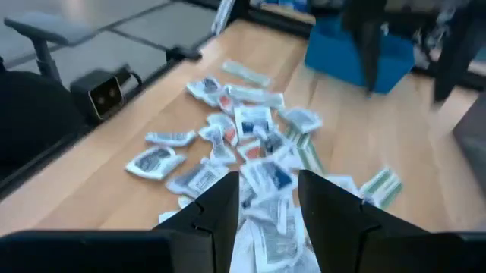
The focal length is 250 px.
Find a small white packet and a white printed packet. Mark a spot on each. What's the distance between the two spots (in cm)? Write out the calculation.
Small white packet: pixel (178, 139), depth ~ 29.2 cm
White printed packet: pixel (252, 116), depth ~ 34.2 cm
Gap across the image ~ 9.5 cm
Depth gap = 34.2 - 29.2 = 5.0 cm
Total distance = sqrt(gap across the image**2 + depth gap**2) = sqrt(9.5**2 + 5.0**2) = 10.7 cm
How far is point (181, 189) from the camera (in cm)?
25.0
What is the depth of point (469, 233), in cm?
3.5
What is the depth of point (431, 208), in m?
0.288
